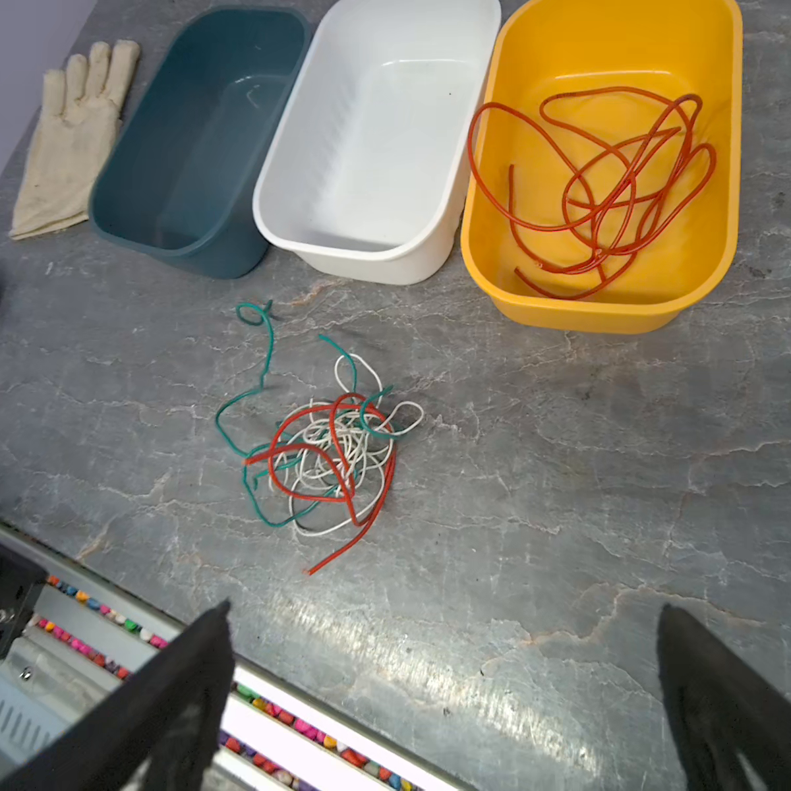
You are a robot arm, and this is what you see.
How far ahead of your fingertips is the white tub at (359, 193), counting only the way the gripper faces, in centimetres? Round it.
38 centimetres forward.
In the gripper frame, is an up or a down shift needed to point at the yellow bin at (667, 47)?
Shift up.
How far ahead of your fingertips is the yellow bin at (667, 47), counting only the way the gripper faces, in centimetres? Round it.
35 centimetres forward.
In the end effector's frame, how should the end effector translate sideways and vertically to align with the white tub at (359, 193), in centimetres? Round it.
The gripper should go 7 centimetres to the left and 5 centimetres up.
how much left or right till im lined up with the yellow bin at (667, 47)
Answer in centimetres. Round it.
Approximately 18 centimetres to the right.
